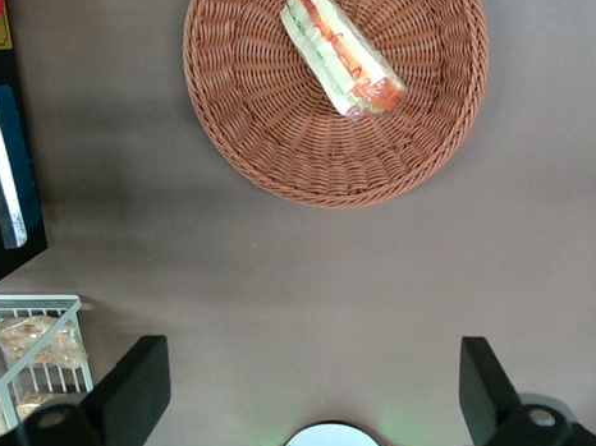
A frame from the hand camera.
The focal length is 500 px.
gripper-frame offset to the basket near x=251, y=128 (inches; count left and down and forward as positive): 4, -2, 15
Image vertical correction to aim the gripper at the sandwich: up
forward gap from fingertips along the approach axis to the sandwich (inches): 11
